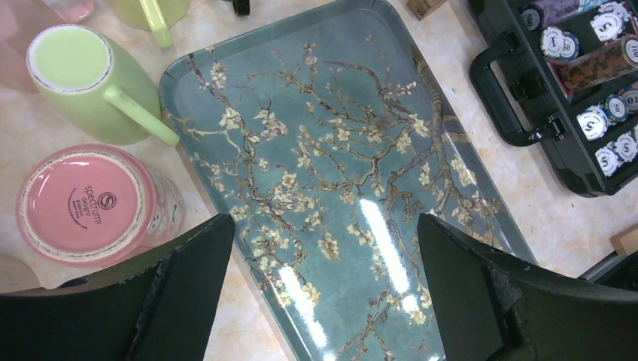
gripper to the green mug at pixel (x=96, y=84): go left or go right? I'd say left.
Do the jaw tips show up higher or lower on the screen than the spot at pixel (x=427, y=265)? The jaw tips are higher in the frame.
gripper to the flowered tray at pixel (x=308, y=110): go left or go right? I'd say left.
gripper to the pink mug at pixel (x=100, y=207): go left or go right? I'd say left.
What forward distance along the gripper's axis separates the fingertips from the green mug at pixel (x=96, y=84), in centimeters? Close to 13.1 centimeters.
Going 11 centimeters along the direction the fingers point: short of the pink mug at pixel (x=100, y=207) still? no
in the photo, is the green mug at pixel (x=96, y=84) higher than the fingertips Yes.
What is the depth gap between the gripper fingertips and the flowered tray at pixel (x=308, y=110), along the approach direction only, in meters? The flowered tray at pixel (x=308, y=110) is 0.226 meters ahead.
